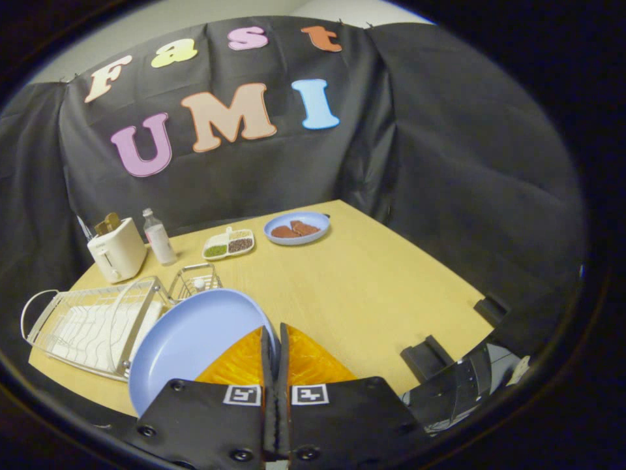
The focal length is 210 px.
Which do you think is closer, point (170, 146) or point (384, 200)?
point (170, 146)

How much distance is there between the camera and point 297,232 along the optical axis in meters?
0.62

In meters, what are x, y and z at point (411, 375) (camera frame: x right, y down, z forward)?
(0.156, 0.225, 0.219)

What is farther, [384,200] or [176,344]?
[384,200]

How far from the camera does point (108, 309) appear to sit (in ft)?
1.02

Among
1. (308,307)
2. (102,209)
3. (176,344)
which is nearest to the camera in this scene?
(176,344)

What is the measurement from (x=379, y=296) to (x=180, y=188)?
2.792 ft

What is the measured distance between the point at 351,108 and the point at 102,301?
1195 millimetres

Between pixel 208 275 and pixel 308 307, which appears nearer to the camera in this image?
pixel 308 307

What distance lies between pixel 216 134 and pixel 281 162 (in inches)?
11.82

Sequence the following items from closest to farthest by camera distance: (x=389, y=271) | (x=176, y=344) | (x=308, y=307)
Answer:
(x=176, y=344) < (x=308, y=307) < (x=389, y=271)

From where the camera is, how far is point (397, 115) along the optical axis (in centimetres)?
78.5

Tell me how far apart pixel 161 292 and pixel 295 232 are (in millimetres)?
412

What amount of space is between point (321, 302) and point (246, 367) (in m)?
0.31

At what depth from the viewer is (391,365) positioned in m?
0.24

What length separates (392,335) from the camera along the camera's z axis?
294 mm

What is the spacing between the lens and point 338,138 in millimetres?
809

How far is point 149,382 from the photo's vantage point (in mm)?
116

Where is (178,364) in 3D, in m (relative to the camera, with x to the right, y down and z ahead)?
(-0.132, 0.154, 0.147)

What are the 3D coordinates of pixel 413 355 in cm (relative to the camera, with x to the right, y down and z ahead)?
(15.6, 19.2, 23.5)

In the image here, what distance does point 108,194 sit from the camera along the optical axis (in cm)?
62.6

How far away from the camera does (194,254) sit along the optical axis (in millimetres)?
574

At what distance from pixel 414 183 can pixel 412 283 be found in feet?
2.14
